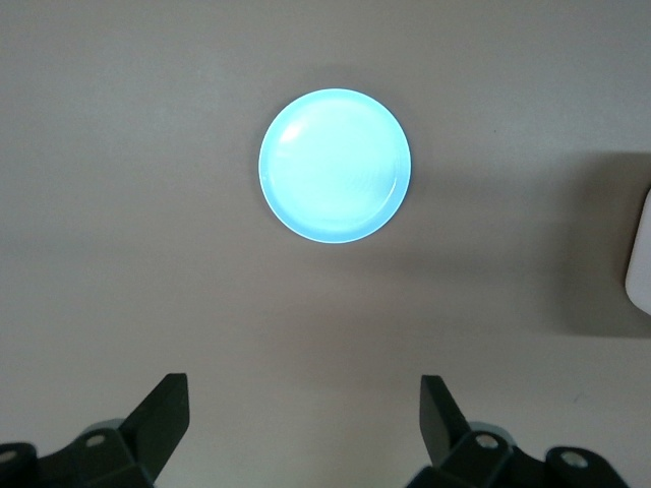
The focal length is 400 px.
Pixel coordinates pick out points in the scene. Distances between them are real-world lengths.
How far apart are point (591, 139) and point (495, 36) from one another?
179 mm

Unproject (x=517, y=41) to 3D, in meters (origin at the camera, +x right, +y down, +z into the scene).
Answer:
(0.225, -0.247, 0.465)

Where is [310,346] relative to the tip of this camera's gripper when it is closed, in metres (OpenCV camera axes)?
(-0.015, 0.077, 0.395)

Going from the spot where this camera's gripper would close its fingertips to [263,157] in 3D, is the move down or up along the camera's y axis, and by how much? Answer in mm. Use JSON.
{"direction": "up", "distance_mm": 174}

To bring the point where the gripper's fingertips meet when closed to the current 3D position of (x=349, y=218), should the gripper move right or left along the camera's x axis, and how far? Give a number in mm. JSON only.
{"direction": "right", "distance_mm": 37}

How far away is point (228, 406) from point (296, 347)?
0.464 ft

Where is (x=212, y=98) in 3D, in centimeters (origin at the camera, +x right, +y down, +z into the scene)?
(-14.1, -18.2, 47.6)

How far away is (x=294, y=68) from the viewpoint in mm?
469

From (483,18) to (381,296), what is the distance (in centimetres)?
36.3

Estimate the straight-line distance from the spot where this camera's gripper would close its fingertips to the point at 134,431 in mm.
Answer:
69

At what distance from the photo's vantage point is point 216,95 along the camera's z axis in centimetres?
47.5

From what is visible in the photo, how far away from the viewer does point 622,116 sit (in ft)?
1.600

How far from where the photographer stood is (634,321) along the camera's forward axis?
55.7cm

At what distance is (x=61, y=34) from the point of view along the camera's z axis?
456 millimetres

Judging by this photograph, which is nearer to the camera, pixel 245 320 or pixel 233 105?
pixel 233 105

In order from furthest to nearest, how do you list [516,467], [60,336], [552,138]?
[60,336]
[552,138]
[516,467]

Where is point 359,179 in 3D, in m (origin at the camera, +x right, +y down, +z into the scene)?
(0.039, -0.087, 0.496)

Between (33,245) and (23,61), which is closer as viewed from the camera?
(23,61)

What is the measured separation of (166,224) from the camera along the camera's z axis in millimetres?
513

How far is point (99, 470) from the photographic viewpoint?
90 millimetres

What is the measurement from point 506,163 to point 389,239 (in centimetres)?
17.7

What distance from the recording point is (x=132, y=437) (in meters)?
0.114

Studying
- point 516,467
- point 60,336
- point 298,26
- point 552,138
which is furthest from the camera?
point 60,336

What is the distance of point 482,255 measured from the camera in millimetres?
530

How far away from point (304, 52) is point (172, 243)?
0.293m

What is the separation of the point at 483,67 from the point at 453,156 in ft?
0.356

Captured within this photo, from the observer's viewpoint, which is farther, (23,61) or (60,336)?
(60,336)
